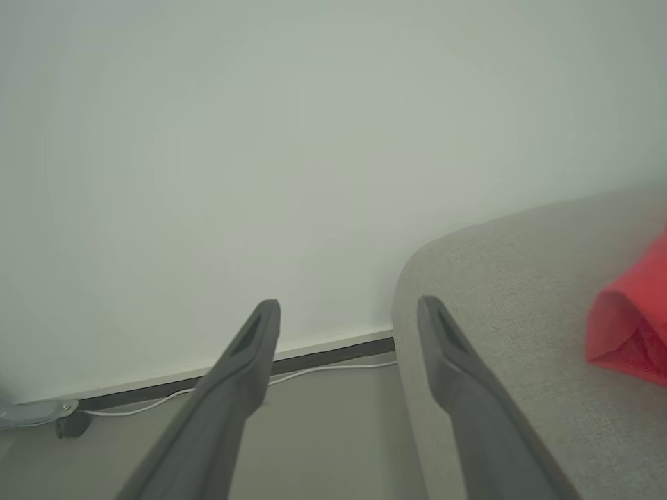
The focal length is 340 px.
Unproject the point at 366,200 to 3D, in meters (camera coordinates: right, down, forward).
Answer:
(0.053, -0.082, 0.574)

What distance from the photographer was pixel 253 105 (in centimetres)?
49.3

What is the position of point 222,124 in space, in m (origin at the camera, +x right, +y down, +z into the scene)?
(-0.159, -0.178, 0.505)

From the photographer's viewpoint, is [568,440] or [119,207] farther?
[119,207]

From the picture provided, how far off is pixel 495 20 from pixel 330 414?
68.7 cm

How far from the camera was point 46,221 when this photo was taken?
1.871 feet

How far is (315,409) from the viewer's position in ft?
2.200

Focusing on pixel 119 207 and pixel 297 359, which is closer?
pixel 119 207

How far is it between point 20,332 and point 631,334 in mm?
977

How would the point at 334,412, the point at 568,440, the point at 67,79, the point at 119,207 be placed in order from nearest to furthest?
the point at 568,440, the point at 67,79, the point at 119,207, the point at 334,412

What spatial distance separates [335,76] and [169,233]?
369 millimetres

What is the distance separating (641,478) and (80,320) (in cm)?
85.1

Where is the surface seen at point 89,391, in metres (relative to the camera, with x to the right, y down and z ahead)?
(-0.573, 0.332, 0.778)

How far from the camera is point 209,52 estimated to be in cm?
45.9

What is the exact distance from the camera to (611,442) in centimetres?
17.7

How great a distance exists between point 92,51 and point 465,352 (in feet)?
1.894

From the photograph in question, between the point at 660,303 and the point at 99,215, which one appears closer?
the point at 660,303

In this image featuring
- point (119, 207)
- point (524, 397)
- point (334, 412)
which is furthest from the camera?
point (334, 412)

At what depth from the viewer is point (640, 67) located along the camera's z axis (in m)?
0.469

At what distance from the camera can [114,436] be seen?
0.724m

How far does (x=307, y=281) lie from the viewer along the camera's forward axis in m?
0.655

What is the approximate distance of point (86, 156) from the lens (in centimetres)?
52.0

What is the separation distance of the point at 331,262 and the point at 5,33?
54.4 centimetres
